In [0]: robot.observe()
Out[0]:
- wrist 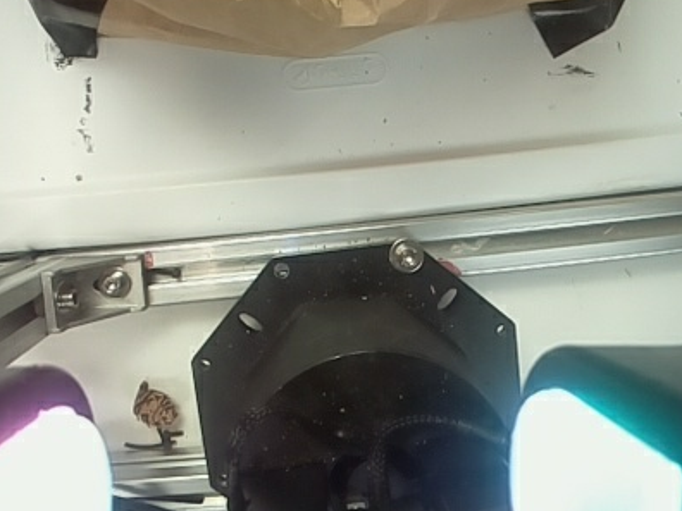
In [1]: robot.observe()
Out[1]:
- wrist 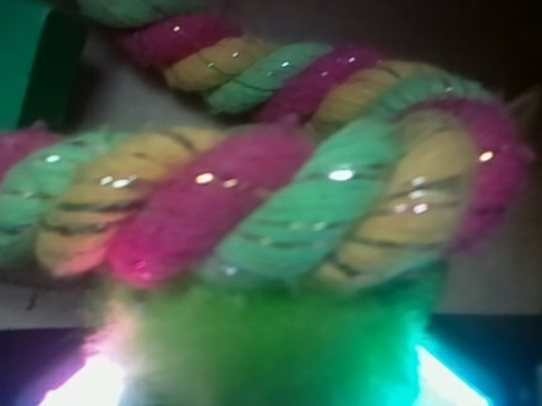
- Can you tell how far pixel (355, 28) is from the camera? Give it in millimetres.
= 90
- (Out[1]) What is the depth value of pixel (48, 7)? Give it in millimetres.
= 62
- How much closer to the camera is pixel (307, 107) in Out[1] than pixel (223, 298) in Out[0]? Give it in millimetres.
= 199
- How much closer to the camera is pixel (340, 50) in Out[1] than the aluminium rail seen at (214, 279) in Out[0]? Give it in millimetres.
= 195
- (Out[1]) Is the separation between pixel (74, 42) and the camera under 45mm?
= no
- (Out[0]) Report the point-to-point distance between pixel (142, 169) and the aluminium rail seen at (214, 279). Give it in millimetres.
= 63
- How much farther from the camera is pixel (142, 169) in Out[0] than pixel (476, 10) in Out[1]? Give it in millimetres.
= 172
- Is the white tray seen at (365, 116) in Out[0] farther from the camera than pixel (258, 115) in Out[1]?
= yes
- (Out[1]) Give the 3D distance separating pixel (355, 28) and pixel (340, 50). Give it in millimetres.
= 21
